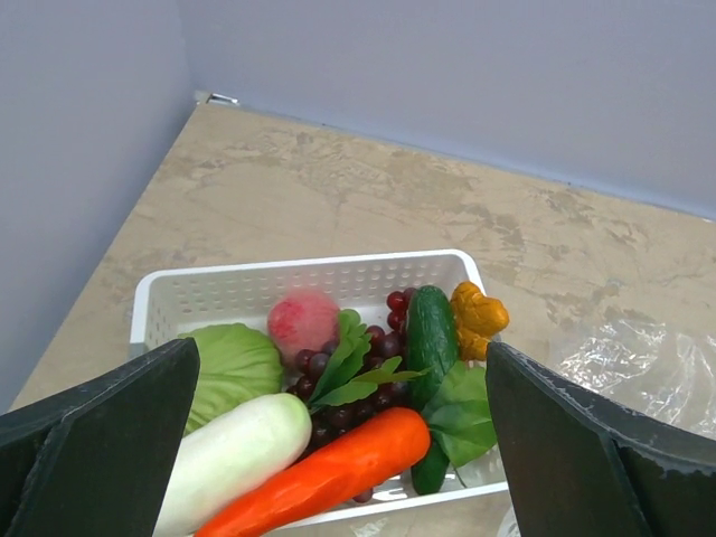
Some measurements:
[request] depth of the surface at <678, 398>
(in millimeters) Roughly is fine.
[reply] 482 millimeters.
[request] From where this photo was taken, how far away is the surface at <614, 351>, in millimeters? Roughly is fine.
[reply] 506 millimeters.
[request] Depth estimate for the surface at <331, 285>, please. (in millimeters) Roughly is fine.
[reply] 458 millimeters.
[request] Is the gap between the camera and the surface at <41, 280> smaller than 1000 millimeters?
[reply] Yes.
